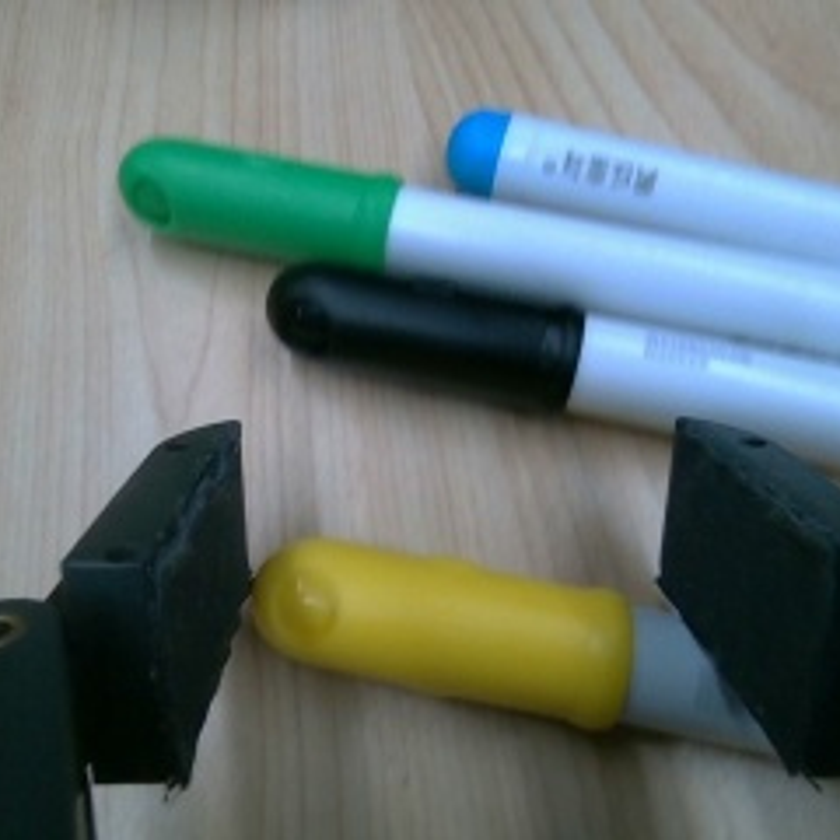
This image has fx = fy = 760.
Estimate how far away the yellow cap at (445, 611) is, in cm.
9.7
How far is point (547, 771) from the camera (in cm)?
10.0
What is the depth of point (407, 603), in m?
0.10
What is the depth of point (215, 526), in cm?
8.0
